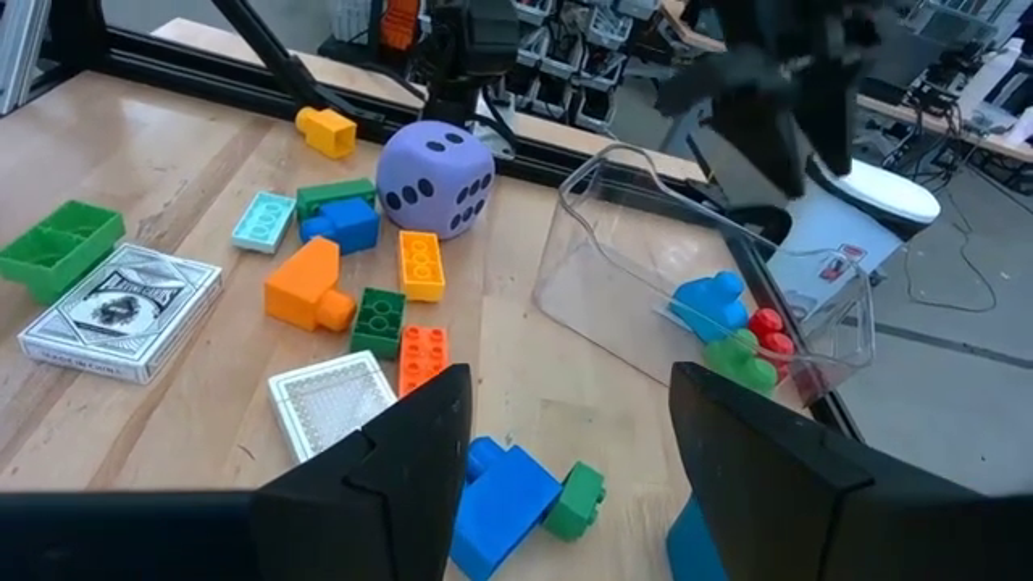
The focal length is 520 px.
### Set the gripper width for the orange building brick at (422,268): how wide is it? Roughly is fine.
Approx. 3 cm.

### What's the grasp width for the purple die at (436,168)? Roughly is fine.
Approx. 10 cm.

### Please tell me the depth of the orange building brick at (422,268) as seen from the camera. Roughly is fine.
Approx. 42 cm.

